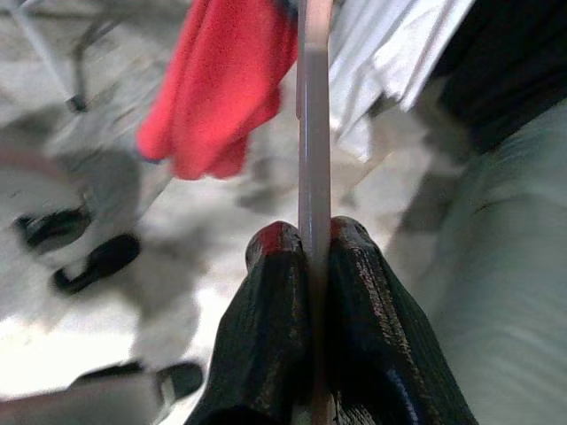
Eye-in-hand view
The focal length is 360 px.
Query: What is the distance between the camera and point (552, 242) (inches)?
Result: 18.7in
Query: From where this photo was taken, how far away is point (269, 139) (inches)?
Result: 36.3in
Query: Point (154, 32) vs point (319, 270), which is nearer the lens?
Result: point (319, 270)
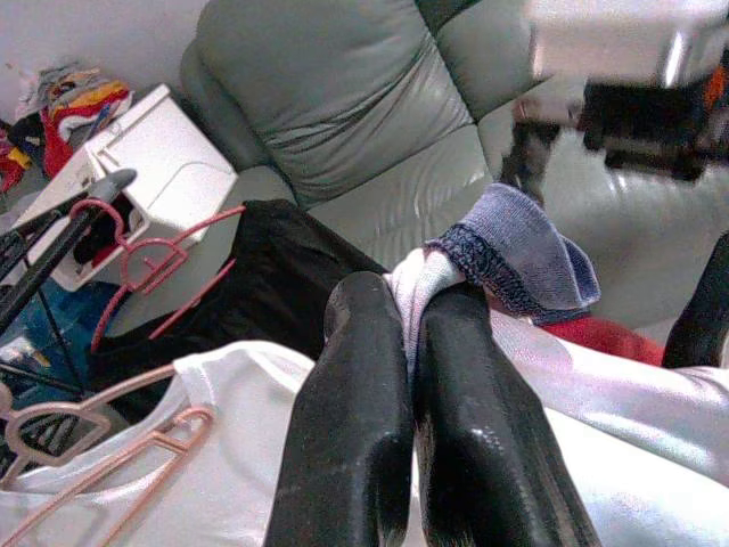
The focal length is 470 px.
Query: What is the distance between the camera and point (189, 173) (inches)?
Result: 43.0in
Query: From where this photo was taken, how far away is the blue knit collar at (519, 255) (inches)?
Result: 3.3in
Query: Point (402, 423) vs point (332, 137), which is nearer the lens?
Result: point (402, 423)
